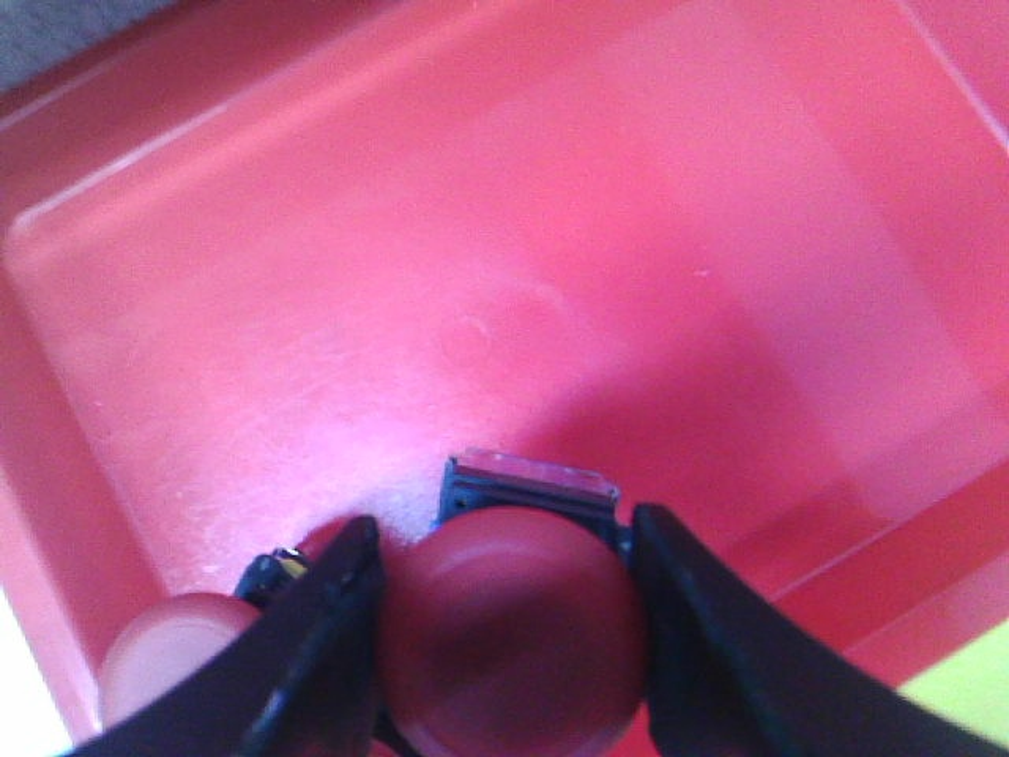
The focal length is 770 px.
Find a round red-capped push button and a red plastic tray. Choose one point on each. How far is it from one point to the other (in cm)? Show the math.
Round red-capped push button: pixel (513, 645), depth: about 9.6 cm
Red plastic tray: pixel (681, 248), depth: about 23.7 cm
Gap in the image plane: about 8.8 cm
Depth gap = 23.7 - 9.6 = 14.1 cm
Total distance = sqrt(gap in the image plane^2 + depth gap^2) = sqrt(8.8^2 + 14.1^2) = 16.6 cm
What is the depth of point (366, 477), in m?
0.232
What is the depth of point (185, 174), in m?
0.250
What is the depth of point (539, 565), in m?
0.098
